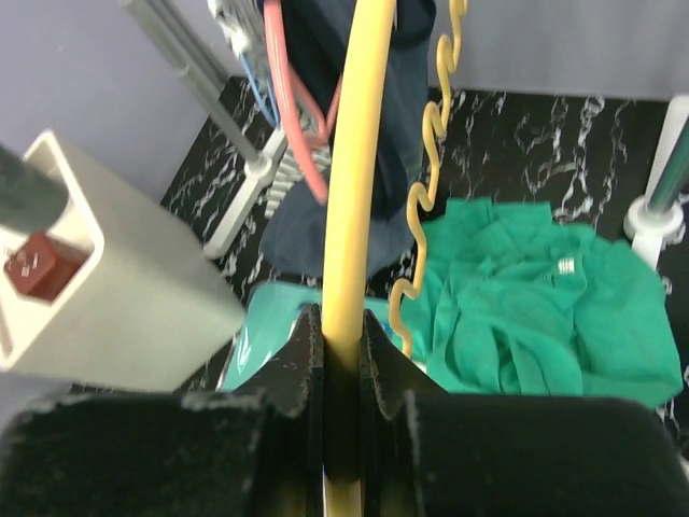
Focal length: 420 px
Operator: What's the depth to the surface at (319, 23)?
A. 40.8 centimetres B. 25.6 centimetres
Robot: B.
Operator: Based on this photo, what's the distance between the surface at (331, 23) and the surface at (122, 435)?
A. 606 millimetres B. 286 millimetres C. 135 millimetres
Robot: B.
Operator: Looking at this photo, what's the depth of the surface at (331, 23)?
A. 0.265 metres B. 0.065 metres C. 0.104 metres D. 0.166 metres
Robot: A.
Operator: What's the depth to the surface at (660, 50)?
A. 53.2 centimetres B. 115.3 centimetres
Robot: A.
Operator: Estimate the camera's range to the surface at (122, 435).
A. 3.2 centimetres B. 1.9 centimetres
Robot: A.
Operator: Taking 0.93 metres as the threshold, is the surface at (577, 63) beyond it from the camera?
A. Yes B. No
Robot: B.
